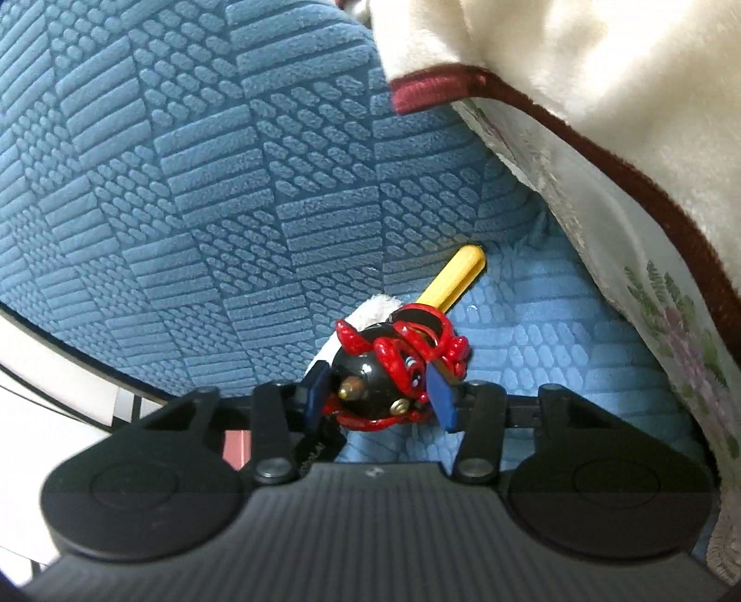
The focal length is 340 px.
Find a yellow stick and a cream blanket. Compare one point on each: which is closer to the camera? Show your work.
Yellow stick: at (456, 276), depth ≈ 21.1 cm
Cream blanket: at (602, 116), depth ≈ 5.4 cm
Comparison: 5.4 < 21.1
Closer to the camera: cream blanket
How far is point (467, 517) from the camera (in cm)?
4.3
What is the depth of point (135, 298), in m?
0.216
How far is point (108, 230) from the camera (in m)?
0.175
